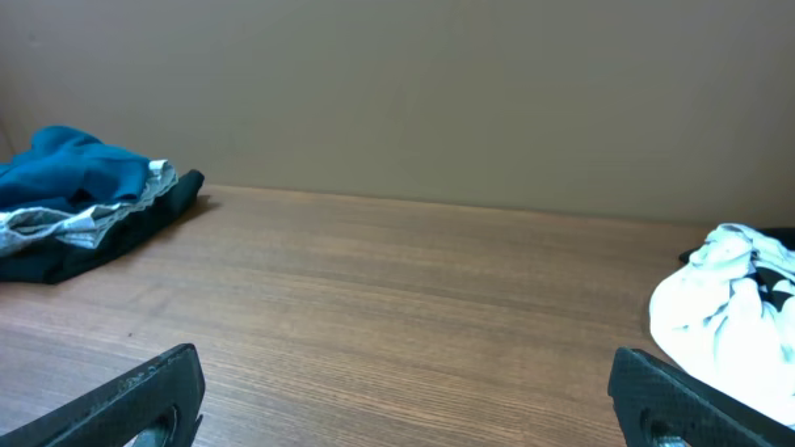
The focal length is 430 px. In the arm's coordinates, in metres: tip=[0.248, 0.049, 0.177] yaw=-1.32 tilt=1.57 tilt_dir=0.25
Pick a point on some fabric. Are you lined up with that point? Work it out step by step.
Fabric: pixel (753, 345)
Spot straight below the gripper: below the picture
Error right in the picture ≈ 0.272 m
Error up in the picture ≈ 0.200 m
Picture right, in the arm's axes = (cos(yaw), sin(yaw)) = (cos(-1.32), sin(-1.32)) = (0.248, -0.969)
Picture up, in the arm's axes = (-sin(yaw), cos(yaw)) = (0.969, 0.248)
Move = error right · picture right + error up · picture up = 0.272 · (0.248, -0.969) + 0.200 · (0.969, 0.248) = (0.261, -0.214) m
Goal = tip + move = (0.248, 0.049) + (0.261, -0.214) = (0.509, -0.165) m
Length of the move = √(0.261² + (-0.214)²) = 0.338 m
Lined up (within 0.02 m)? 0.338 ≥ 0.02, so no
